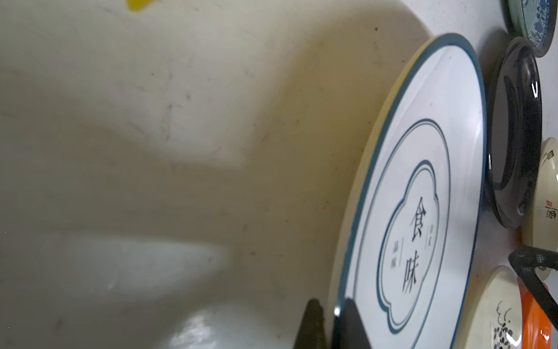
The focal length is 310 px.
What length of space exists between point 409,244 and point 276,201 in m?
0.08

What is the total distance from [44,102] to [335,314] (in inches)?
3.27

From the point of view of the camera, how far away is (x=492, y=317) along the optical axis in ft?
0.82

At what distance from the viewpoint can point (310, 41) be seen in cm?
11.4

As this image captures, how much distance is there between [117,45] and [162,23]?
0.01m

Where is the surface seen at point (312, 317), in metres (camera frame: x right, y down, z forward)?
(0.010, 0.035, 0.088)

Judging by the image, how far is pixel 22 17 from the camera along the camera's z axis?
7.1 cm

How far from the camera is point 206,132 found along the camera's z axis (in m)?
0.10

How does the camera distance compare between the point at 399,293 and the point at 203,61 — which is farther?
the point at 399,293

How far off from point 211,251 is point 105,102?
4.9cm

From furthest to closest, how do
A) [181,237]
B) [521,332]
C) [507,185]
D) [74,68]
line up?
[521,332] > [507,185] > [181,237] > [74,68]

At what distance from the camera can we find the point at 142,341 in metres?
0.10

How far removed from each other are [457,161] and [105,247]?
0.17 meters

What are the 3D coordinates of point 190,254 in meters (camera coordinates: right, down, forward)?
(-0.025, 0.021, 0.101)

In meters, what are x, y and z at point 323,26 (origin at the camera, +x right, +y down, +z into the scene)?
(0.018, -0.055, 0.117)

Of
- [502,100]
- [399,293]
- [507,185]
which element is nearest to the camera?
[399,293]

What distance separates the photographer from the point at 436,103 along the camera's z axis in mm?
139

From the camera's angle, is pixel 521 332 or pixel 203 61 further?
pixel 521 332

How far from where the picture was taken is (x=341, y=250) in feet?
0.28

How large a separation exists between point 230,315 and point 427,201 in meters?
0.11

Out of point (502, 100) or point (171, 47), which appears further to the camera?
point (502, 100)

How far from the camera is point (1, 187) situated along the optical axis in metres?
0.07

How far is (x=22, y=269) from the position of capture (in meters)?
0.08
